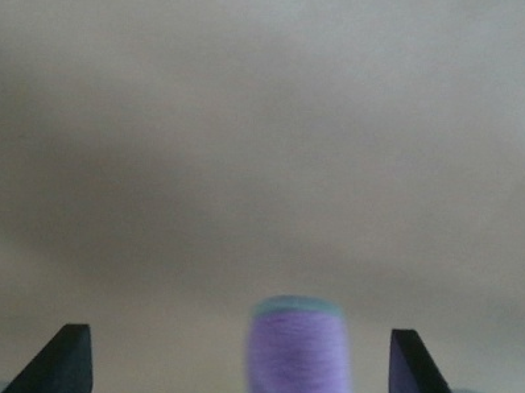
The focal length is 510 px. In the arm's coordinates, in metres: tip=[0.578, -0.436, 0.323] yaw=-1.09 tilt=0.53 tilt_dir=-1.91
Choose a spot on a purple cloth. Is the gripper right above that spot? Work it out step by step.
Purple cloth: pixel (300, 375)
Spot straight below the gripper: (119, 79)
Gap right in the picture: about 0.037 m
Gap up in the picture: about -0.065 m
Picture right, in the arm's axes = (cos(yaw), sin(yaw)) = (cos(-1.09), sin(-1.09)) = (0.462, -0.887)
Picture up, in the arm's axes = (-sin(yaw), cos(yaw)) = (0.887, 0.462)
Move = gap right * picture right + gap up * picture up = 0.037 * (0.462, -0.887) + (-0.065) * (0.887, 0.462) = (-0.041, -0.063) m
Goal = tip + move = (0.578, -0.436) + (-0.041, -0.063) = (0.537, -0.499) m
Distance to move = sqrt((-0.041)^2 + (-0.063)^2) = 0.075 m
Lined up (within 0.02 m)? 0.075 >= 0.02, so no
